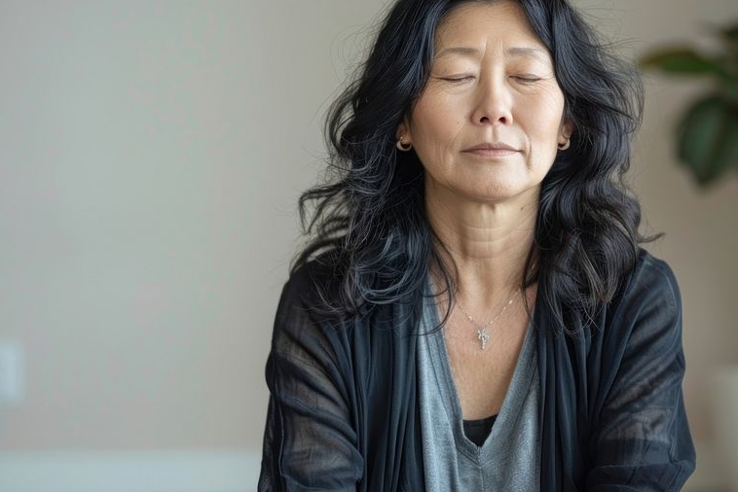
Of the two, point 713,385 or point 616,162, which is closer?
point 616,162

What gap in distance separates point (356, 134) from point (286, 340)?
1.02 ft

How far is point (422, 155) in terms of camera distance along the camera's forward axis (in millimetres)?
1644

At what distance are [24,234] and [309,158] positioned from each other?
3.01 feet

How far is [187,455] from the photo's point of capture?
12.2ft

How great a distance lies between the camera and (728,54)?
11.4ft

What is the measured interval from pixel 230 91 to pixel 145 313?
0.74 metres

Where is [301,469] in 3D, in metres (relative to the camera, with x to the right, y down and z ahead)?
(-0.09, 0.29, 1.57)

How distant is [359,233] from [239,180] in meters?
2.04

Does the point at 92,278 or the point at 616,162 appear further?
the point at 92,278

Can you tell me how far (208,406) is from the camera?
3.70 metres

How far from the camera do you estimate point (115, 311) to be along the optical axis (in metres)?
3.72

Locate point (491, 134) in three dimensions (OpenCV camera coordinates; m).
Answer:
(0.16, -0.15, 1.57)

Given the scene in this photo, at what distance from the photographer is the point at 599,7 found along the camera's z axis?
3581mm

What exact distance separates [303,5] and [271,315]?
97cm

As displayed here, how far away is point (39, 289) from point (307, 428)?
2329mm

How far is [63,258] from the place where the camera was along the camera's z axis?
3728 millimetres

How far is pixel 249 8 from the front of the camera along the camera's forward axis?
3.70 metres

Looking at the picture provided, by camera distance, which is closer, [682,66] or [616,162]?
[616,162]

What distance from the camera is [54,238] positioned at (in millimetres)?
3730

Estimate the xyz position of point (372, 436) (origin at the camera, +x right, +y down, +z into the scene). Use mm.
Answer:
(5, 260, 1633)
